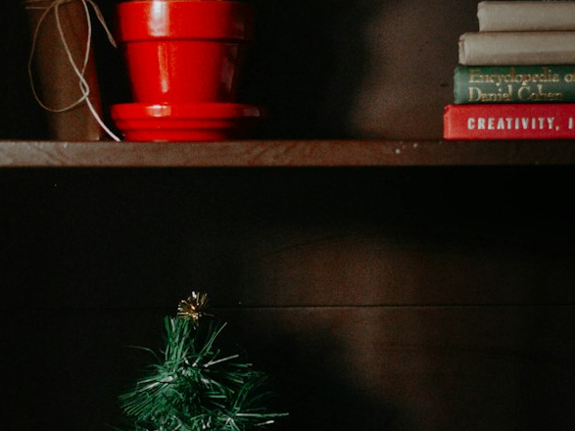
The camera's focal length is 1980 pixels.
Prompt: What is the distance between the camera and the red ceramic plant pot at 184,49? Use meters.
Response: 1.373

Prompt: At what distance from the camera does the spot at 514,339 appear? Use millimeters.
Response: 1539

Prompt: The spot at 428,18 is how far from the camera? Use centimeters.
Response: 153.9

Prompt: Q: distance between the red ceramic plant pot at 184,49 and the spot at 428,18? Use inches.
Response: 9.5

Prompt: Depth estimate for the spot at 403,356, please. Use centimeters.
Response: 153.5

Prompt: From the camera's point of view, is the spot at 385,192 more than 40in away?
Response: Yes

